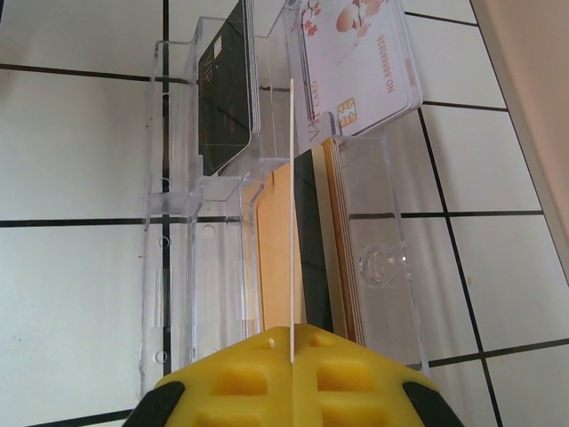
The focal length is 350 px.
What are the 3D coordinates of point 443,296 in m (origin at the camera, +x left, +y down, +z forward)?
(-0.109, 0.054, 0.240)

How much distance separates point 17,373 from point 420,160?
11.14 inches

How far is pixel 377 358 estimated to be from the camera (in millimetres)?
72

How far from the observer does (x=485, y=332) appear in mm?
240

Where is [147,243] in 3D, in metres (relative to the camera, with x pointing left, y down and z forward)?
(0.078, 0.015, 0.199)

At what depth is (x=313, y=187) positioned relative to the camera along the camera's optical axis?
137 mm

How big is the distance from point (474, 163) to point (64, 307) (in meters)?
0.305

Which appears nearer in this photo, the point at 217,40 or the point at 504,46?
the point at 217,40

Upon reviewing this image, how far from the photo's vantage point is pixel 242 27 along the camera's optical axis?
17.4 cm

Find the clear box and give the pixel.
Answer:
[178,294]

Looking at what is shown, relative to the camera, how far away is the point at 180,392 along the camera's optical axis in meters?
0.061

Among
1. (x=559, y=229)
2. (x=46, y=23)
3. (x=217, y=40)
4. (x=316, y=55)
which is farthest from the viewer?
(x=559, y=229)

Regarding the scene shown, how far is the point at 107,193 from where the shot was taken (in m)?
0.202

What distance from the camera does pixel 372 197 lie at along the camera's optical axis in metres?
0.149

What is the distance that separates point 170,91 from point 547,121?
0.333 meters

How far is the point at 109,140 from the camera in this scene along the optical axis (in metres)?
0.213

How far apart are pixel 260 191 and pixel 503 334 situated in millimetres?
205

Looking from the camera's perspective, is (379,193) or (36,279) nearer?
(379,193)
